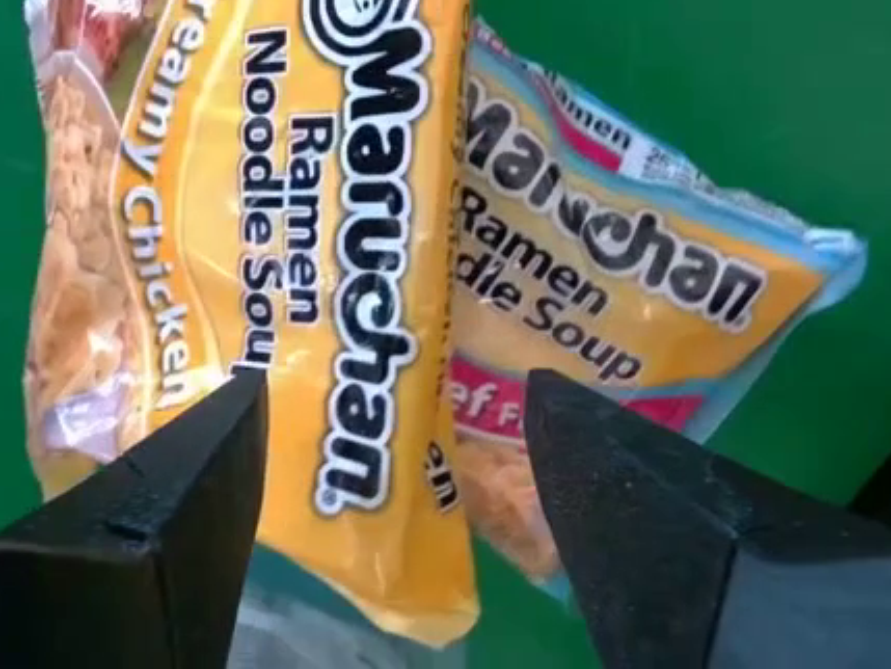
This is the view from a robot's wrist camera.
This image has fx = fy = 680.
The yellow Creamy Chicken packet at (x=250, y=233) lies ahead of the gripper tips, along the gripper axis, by 2.4 centimetres.
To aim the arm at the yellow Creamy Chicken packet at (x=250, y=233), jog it 2.9 centimetres left and 2.2 centimetres up.
